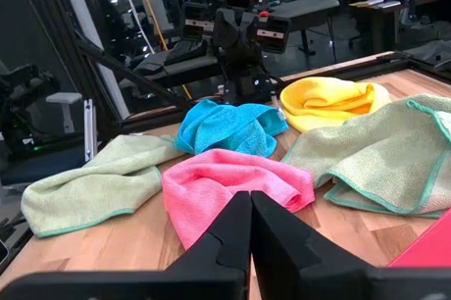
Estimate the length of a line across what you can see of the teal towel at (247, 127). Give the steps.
Actual span ≈ 18.8 cm
Endpoints: (181, 126), (286, 129)
Span in the image = √((286 - 181)² + (129 - 126)²) = 105 px
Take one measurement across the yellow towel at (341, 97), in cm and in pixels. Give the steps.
Actual span ≈ 17.8 cm
Endpoints: (285, 108), (385, 89)
Span in the image = √((385 - 285)² + (108 - 89)²) = 102 px
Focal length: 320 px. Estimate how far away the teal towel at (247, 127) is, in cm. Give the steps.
Distance from the camera = focal length × actual span / span in the image = 320 × 18.8 / 105 = 57.3 cm
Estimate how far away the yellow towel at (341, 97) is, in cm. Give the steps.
Distance from the camera = focal length × actual span / span in the image = 320 × 17.8 / 102 = 55.8 cm
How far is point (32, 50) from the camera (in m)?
2.695
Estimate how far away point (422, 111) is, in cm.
37.4
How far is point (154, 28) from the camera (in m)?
3.370
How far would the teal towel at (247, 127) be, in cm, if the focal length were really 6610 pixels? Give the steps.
Distance from the camera = focal length × actual span / span in the image = 6610 × 18.8 / 105 = 1183.5 cm
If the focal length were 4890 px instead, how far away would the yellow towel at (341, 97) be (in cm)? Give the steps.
Distance from the camera = focal length × actual span / span in the image = 4890 × 17.8 / 102 = 853.4 cm
